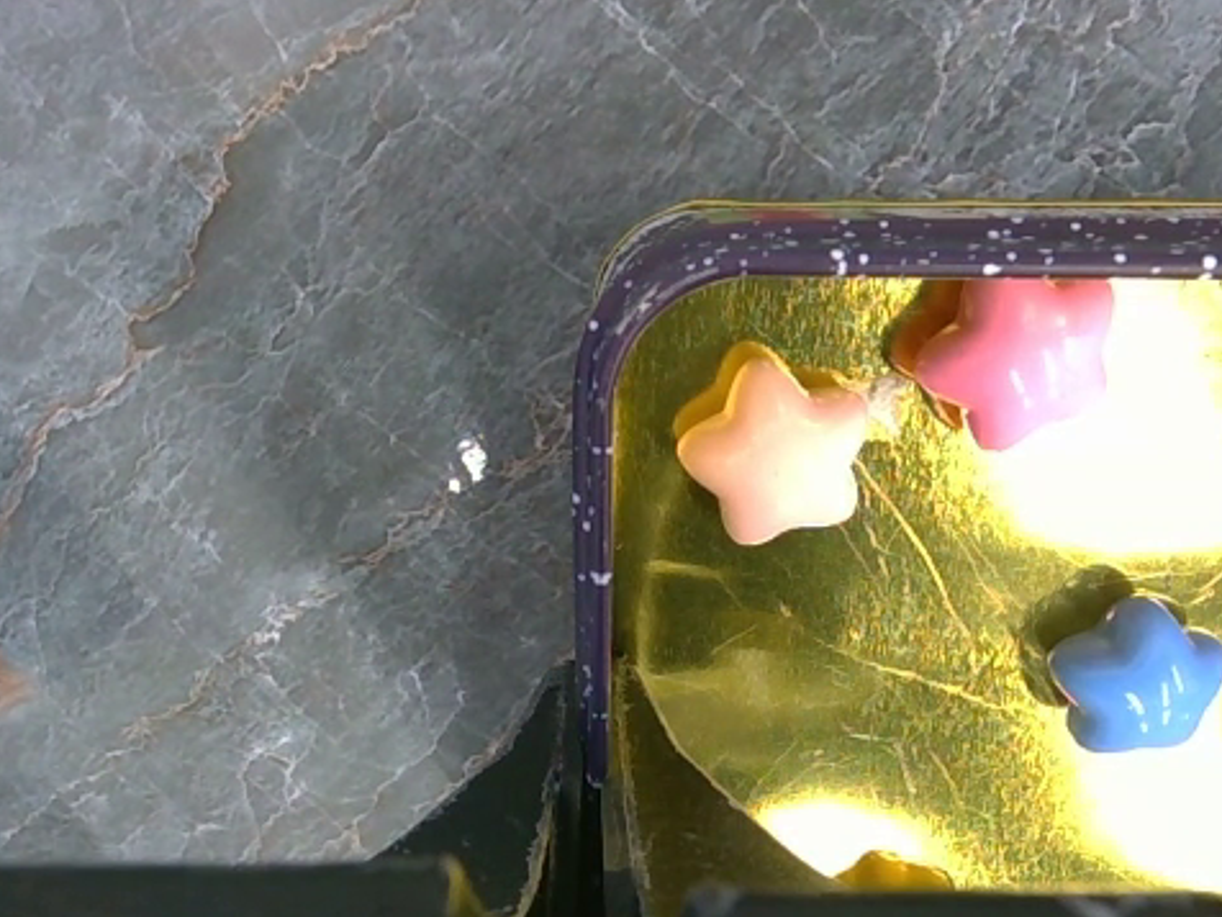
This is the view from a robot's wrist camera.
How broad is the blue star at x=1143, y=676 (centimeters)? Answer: 2.1 cm
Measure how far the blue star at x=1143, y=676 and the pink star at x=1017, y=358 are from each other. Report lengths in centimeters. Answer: 5.2 cm
